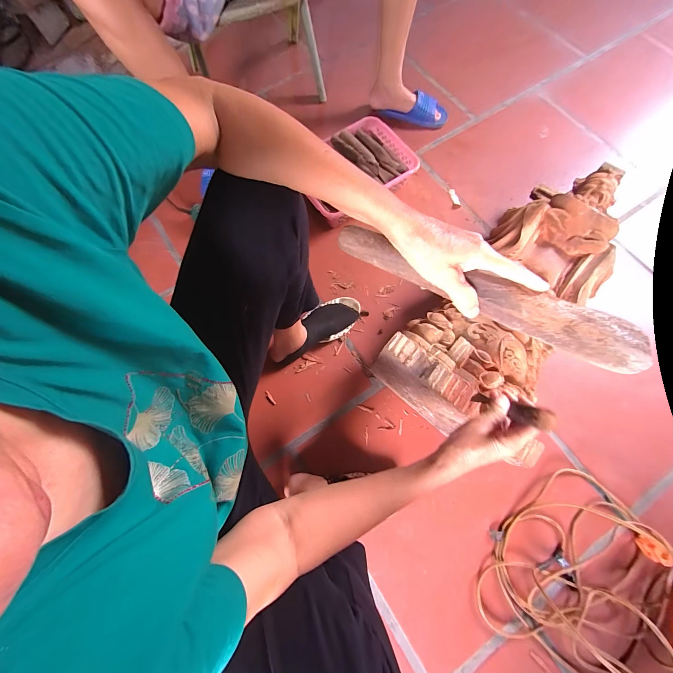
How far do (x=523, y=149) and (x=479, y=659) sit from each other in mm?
1270

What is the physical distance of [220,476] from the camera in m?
0.33

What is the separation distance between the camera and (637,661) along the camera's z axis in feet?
1.64

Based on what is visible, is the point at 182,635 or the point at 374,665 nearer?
the point at 182,635

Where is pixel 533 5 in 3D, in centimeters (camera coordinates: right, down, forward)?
(83.2, -139.9, 122.0)

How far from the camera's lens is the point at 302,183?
29.2cm

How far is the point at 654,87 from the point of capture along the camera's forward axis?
3.333 feet

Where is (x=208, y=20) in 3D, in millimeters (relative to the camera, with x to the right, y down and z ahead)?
(-297, -731, 669)

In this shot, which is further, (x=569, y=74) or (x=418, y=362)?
(x=569, y=74)

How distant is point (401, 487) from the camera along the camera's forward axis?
353mm

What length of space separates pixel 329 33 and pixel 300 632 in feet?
6.05

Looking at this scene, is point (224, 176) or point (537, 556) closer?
point (224, 176)

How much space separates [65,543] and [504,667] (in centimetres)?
77.1

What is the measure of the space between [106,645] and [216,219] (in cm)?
36.7

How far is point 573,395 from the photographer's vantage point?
0.68 m

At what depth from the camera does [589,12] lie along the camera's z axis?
1.24 m

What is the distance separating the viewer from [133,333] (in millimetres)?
217

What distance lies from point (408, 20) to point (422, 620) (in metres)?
1.35

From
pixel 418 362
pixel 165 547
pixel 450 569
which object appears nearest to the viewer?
pixel 165 547

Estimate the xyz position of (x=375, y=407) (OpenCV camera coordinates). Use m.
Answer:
(0.092, 0.167, 0.682)

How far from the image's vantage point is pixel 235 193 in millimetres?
330

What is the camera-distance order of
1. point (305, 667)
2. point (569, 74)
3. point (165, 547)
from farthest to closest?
point (569, 74)
point (305, 667)
point (165, 547)

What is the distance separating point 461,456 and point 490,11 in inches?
58.88
